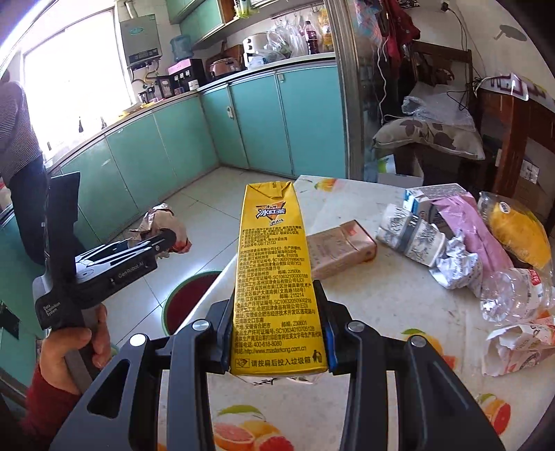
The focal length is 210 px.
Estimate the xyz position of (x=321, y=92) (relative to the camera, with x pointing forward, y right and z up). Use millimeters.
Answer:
(843, 205, 681)

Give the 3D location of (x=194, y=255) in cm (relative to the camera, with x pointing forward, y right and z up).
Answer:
(99.7, -41.3, -10.5)

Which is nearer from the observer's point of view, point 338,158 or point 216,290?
point 216,290

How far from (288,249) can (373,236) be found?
20.4 cm

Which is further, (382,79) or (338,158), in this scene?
(338,158)

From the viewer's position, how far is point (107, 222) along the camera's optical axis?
1.213 meters

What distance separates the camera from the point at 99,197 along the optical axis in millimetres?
1106

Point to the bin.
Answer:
[194, 298]

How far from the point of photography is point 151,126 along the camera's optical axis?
123.1 cm

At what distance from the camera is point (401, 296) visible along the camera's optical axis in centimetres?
19.8

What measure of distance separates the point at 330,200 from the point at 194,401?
0.344 metres

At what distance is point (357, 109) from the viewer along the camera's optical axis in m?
0.597

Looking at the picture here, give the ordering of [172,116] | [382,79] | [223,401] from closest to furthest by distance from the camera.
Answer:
[223,401]
[382,79]
[172,116]

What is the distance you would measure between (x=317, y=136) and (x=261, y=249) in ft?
3.542

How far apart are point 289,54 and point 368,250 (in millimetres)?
1344

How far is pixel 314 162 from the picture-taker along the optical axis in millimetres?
1159

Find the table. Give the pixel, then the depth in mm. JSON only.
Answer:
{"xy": [382, 312], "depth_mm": 190}

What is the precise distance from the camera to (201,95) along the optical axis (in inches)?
54.40

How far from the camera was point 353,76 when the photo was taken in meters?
0.523
